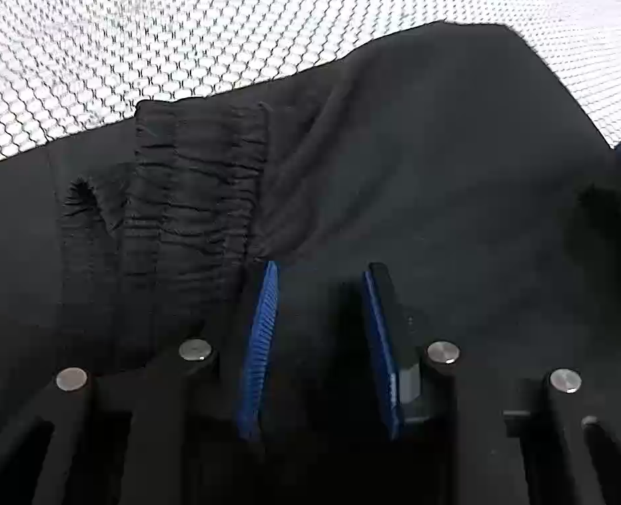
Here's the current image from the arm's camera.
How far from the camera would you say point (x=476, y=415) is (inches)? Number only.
2.6
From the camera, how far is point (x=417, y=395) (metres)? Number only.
0.074
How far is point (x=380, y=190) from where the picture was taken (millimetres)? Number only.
150
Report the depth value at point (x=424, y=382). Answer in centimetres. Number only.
7.7
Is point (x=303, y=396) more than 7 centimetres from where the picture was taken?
yep
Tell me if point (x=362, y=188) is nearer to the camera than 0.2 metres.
yep
